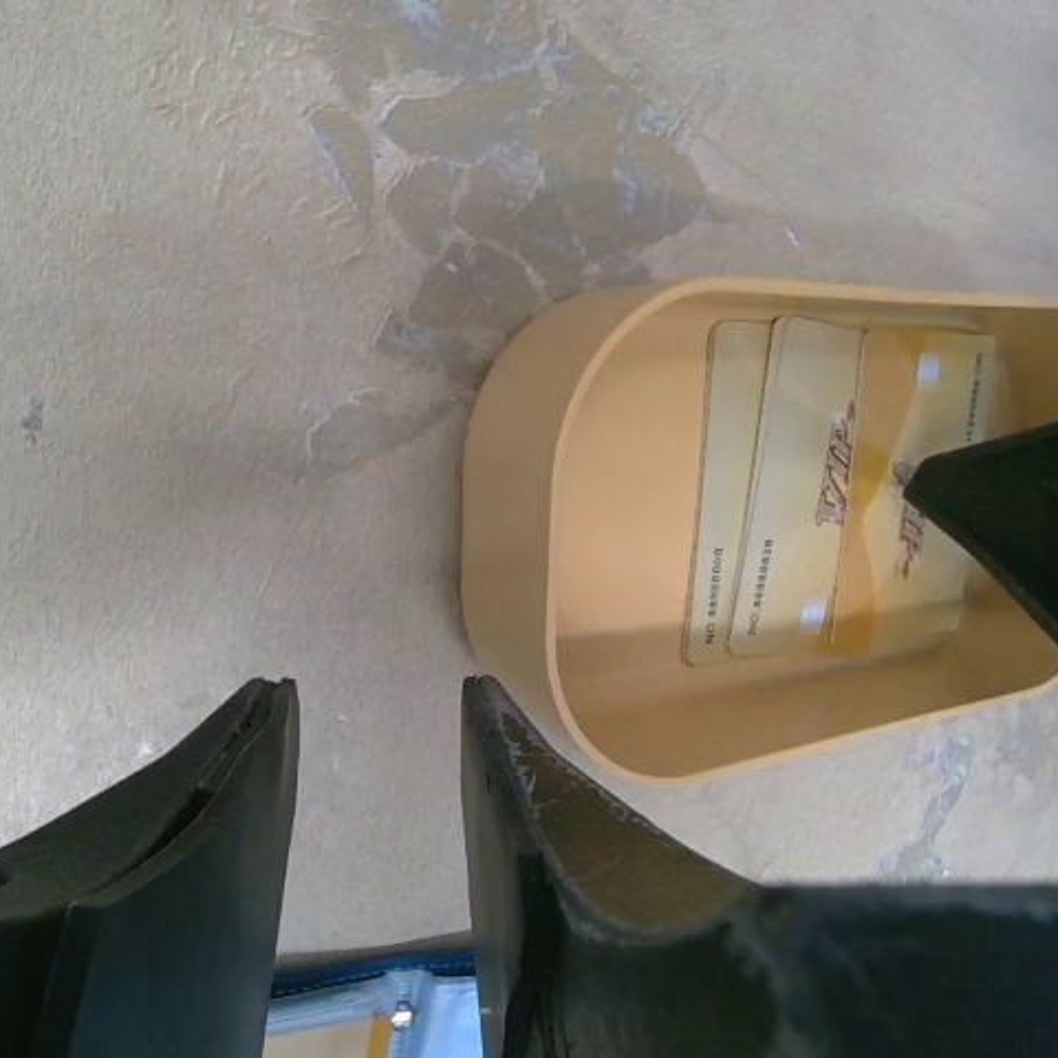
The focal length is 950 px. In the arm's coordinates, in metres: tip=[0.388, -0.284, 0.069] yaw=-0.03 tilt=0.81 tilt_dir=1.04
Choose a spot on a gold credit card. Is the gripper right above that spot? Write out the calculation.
Gold credit card: pixel (812, 384)
Going straight down, the gripper lands at: (271, 626)
Offset right in the picture ≈ 0.139 m
Offset up in the picture ≈ 0.051 m
Picture right, in the arm's axes = (cos(yaw), sin(yaw)) = (cos(-0.03), sin(-0.03)) = (1.000, -0.030)
Picture up, in the arm's axes = (-sin(yaw), cos(yaw)) = (0.030, 1.000)
Move = offset right × picture right + offset up × picture up = 0.139 × (1.000, -0.030) + 0.051 × (0.030, 1.000) = (0.141, 0.047) m
New position = tip + move = (0.388, -0.284) + (0.141, 0.047) = (0.529, -0.237) m
Length of the move = √(0.141² + 0.047²) = 0.149 m
Lined up (within 0.02 m)? 0.149 ≥ 0.02, so no
